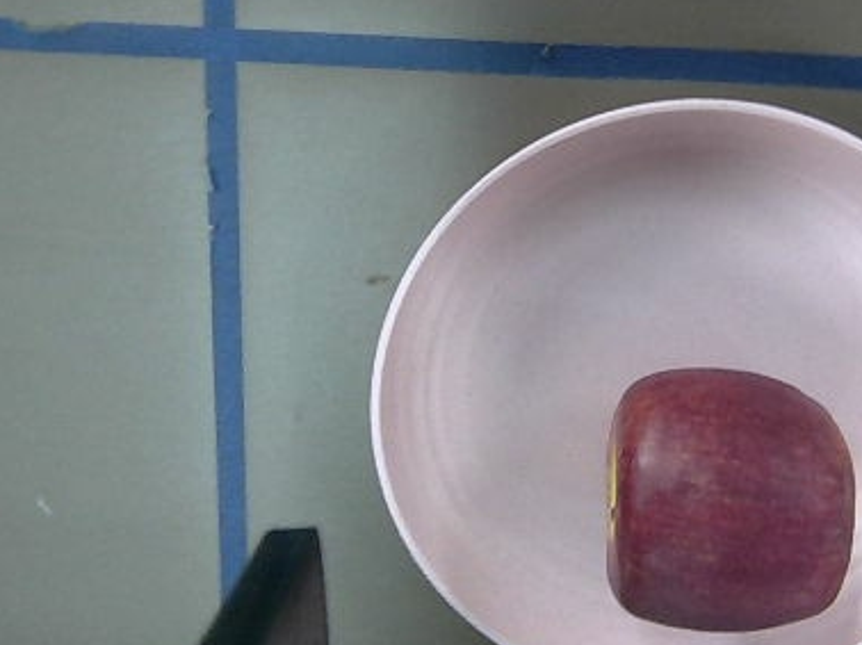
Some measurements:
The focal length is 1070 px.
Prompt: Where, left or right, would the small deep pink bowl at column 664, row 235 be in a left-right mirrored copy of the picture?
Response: left

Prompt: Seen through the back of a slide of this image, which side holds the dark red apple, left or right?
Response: left

